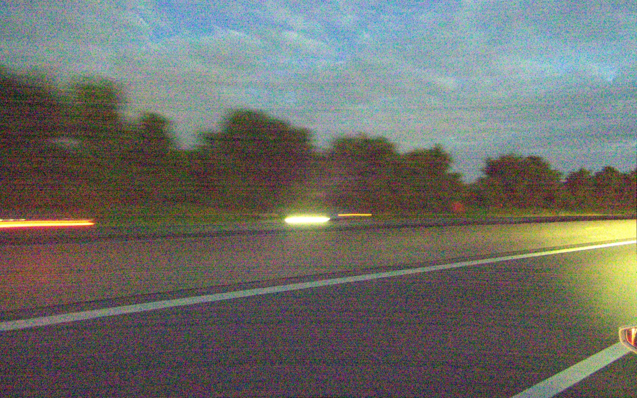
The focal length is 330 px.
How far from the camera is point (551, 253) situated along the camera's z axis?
31.0 ft

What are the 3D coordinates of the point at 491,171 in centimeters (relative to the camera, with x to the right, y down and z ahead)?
(2846, -475, 5452)

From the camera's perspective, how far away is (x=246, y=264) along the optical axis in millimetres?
5722

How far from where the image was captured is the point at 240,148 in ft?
97.1

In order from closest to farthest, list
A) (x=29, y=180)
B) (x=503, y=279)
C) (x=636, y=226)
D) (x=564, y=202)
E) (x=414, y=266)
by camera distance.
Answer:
(x=503, y=279) → (x=414, y=266) → (x=636, y=226) → (x=29, y=180) → (x=564, y=202)

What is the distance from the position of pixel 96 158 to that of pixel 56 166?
9.73 ft

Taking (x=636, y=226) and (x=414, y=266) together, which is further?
(x=636, y=226)

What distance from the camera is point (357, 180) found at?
36476 mm

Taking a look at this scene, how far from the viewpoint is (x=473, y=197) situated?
4759 centimetres

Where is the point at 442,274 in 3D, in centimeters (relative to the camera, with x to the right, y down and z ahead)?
(242, 141, 651)

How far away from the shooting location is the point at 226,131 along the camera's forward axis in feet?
104

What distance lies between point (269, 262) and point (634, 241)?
49.3 ft

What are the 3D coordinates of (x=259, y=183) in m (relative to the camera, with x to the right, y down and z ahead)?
(-6.51, -1.81, 34.77)

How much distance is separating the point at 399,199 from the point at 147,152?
27.8m

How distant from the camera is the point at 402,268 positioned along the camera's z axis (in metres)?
7.00

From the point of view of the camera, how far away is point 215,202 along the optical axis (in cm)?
2869

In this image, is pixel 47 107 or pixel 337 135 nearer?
pixel 47 107

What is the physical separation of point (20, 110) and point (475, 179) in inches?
2215

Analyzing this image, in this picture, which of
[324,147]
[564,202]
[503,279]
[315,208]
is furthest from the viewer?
[564,202]

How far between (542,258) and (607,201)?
86.5m

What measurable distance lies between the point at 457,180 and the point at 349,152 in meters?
18.9

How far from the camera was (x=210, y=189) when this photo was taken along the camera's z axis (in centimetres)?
3014

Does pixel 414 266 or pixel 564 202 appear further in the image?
pixel 564 202
